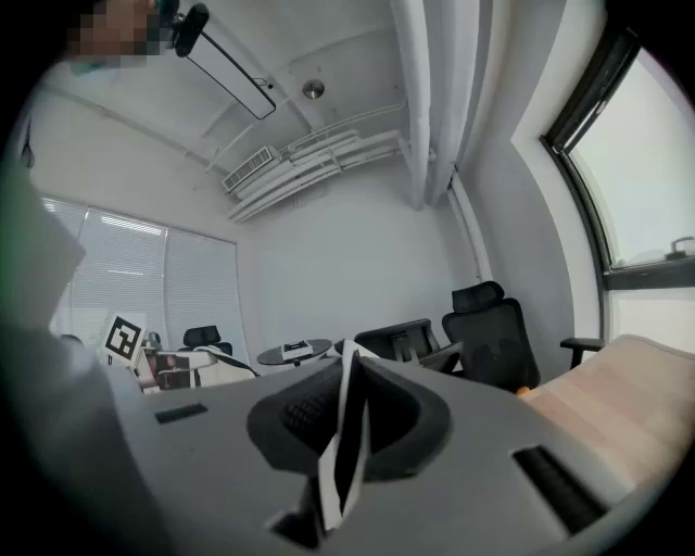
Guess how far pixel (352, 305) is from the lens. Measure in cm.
199.1 centimeters
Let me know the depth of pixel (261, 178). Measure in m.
1.895 meters
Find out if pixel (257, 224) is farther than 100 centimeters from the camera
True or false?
true
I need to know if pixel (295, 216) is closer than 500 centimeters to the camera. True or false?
true
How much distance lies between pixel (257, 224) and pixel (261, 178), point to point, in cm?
101.9 centimeters
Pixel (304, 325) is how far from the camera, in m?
2.181 meters
